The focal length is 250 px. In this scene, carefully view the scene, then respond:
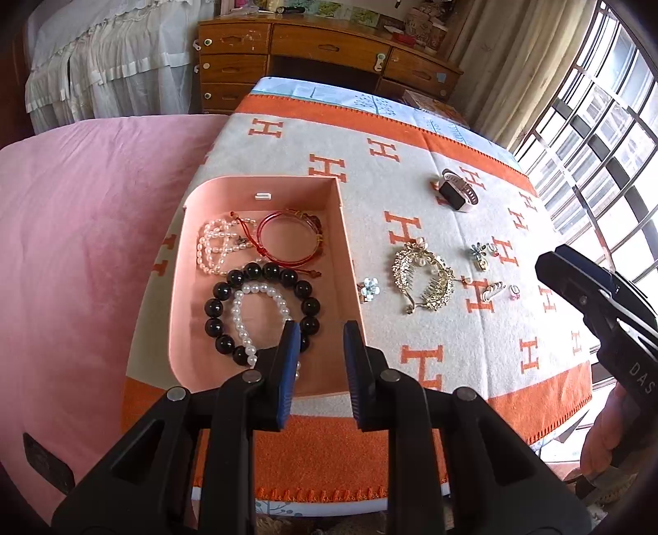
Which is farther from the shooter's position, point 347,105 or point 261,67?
point 261,67

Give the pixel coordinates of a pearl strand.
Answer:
[214,247]

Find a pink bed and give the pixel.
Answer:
(82, 226)

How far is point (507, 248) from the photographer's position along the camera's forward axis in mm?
299

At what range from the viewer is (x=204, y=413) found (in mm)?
62

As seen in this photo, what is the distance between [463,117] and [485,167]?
671 millimetres

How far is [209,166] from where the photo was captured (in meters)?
0.268

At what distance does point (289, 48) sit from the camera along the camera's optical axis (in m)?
0.791

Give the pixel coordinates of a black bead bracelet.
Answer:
[216,305]

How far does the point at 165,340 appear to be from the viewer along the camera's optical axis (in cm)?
17.1

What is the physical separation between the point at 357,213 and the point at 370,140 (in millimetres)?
157

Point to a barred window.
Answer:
[596, 136]

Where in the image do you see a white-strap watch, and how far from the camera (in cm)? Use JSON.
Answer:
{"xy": [457, 191], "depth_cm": 29.7}

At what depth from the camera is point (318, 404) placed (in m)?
0.170

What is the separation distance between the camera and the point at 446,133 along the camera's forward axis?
44.3cm

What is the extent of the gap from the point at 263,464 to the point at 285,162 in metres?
0.312

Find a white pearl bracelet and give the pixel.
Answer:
(239, 325)

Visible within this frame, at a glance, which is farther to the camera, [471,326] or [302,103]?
[302,103]

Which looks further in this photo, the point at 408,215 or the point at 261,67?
the point at 261,67

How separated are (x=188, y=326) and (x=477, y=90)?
120.3cm

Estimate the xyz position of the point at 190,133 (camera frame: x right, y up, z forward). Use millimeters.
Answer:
(-309, 289, 478)

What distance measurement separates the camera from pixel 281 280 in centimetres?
20.3

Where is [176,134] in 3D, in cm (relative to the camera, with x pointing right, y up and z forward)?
(-34.4, 28.9, 47.0)
